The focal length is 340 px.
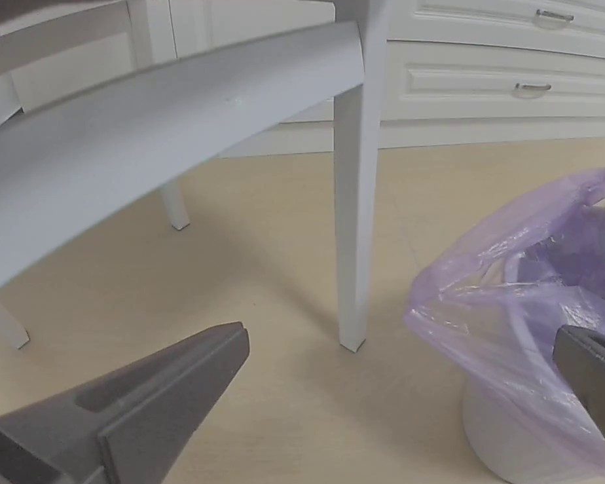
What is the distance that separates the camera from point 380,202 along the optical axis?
639 millimetres

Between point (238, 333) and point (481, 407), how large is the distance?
0.986ft

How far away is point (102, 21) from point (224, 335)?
447mm

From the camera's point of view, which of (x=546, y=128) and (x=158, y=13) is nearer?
(x=158, y=13)

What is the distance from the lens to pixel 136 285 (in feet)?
1.770

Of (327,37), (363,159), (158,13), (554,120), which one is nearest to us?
(327,37)

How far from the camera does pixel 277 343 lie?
0.458 meters

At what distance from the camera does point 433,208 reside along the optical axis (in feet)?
1.999

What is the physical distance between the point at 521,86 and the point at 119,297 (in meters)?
0.918

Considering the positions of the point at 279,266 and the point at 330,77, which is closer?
the point at 330,77

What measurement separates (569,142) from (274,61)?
99.5 centimetres

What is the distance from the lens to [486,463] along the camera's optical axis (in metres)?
0.307

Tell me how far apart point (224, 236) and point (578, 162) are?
2.824 feet

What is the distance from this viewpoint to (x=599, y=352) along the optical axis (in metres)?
0.063

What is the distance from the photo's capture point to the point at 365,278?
339mm

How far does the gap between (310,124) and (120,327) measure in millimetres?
523

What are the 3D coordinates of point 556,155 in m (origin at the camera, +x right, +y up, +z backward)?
(0.653, 0.203, -0.697)

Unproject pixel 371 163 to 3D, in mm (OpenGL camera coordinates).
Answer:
(50, 57, -243)

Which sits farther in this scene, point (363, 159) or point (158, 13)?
point (158, 13)

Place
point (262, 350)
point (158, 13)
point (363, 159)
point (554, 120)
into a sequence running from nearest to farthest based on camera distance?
point (363, 159), point (262, 350), point (158, 13), point (554, 120)

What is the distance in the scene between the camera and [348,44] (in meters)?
0.167

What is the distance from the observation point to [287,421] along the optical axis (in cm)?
38.7

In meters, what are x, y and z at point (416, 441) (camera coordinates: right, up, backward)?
(0.112, -0.229, -0.350)
